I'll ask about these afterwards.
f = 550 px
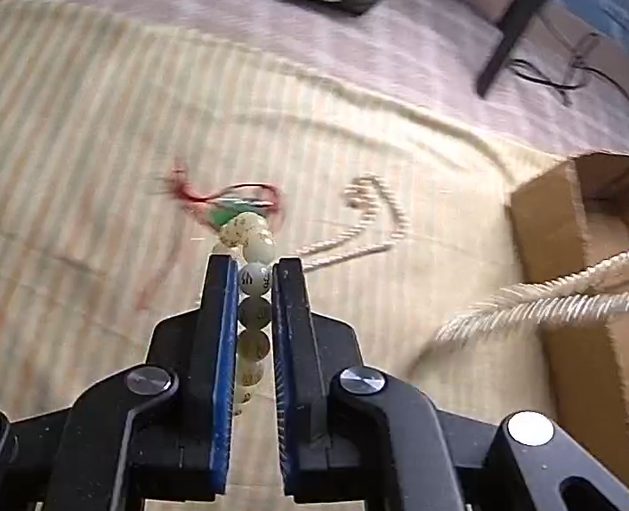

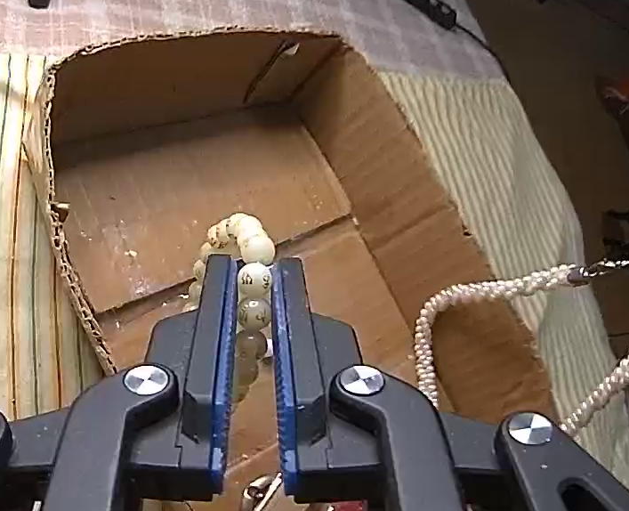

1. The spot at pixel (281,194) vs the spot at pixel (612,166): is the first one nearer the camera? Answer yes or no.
yes
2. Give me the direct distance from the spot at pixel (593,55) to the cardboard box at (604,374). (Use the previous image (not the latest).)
~0.446 meters
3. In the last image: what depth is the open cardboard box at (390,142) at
~0.278 meters
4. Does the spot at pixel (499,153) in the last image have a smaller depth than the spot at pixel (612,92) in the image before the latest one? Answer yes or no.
yes
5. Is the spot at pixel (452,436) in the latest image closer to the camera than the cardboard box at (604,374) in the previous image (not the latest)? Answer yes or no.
yes
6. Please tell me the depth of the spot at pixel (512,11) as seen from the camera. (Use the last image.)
~1.456 meters
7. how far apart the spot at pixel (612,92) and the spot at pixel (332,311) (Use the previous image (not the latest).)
~0.490 meters
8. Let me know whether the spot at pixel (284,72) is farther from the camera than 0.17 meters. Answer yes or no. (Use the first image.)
yes
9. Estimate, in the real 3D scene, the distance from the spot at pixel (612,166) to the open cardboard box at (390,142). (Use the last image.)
~1.378 meters
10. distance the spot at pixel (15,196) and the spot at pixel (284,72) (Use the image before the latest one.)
~0.179 meters
